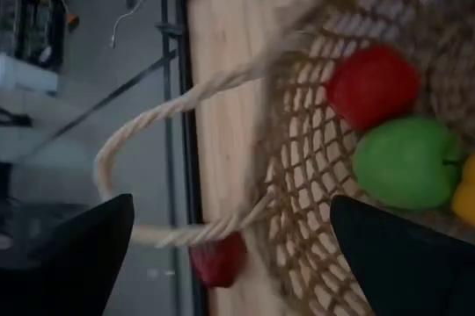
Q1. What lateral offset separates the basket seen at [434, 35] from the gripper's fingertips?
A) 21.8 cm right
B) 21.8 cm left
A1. A

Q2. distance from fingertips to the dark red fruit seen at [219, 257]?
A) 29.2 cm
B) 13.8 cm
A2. A

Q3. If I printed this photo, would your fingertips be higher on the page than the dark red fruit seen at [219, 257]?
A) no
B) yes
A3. B

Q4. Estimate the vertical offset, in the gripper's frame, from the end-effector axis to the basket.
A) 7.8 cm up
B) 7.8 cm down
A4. A

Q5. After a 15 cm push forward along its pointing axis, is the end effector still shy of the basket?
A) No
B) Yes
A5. B

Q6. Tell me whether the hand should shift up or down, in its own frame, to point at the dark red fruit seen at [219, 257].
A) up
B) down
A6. B

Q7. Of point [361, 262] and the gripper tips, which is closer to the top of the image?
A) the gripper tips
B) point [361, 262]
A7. A

